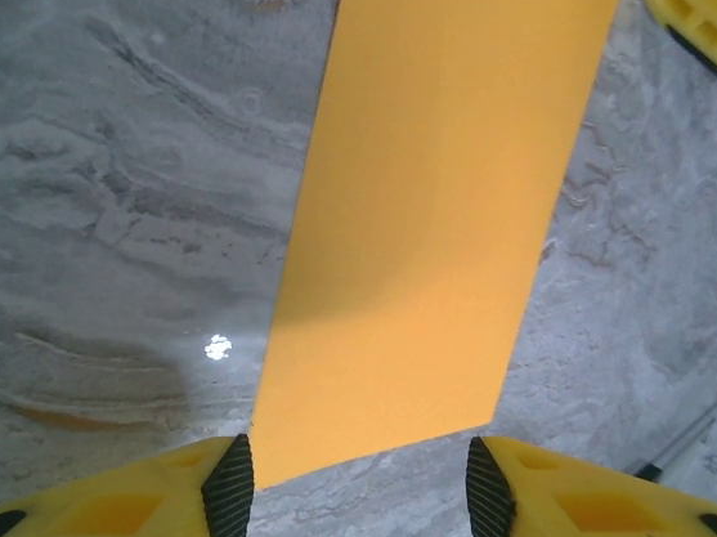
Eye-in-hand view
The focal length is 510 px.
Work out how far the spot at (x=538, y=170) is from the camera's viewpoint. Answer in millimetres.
about 145 mm
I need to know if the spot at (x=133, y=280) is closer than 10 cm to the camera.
yes
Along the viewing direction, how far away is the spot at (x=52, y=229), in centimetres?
about 7.0 cm
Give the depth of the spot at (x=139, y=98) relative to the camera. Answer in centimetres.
about 7.2 cm
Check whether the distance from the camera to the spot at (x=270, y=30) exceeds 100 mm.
no
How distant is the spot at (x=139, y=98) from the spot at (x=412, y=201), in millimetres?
about 63 mm
